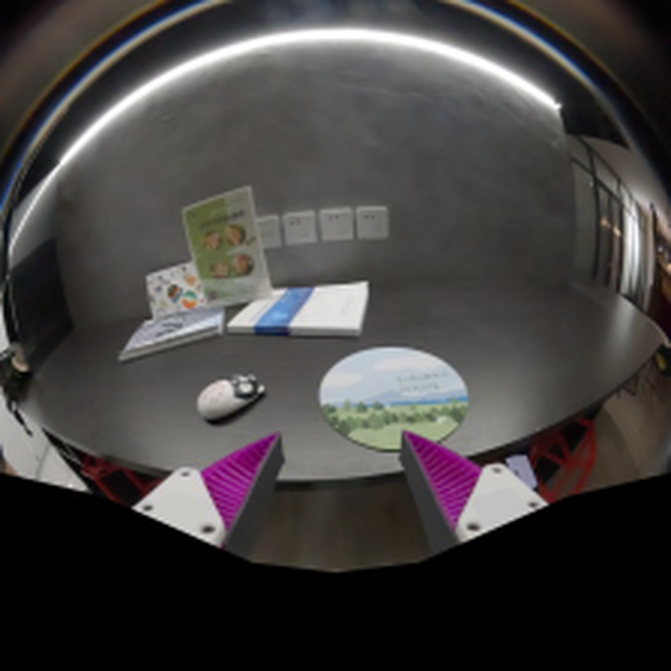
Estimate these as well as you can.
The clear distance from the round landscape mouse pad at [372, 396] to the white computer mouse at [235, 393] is 8.5 cm.
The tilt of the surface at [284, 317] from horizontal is 2 deg.
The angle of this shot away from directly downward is 62 deg.
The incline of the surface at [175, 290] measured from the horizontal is 73 deg.
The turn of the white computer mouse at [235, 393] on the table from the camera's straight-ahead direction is 50 deg.
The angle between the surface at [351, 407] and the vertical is 89 deg.
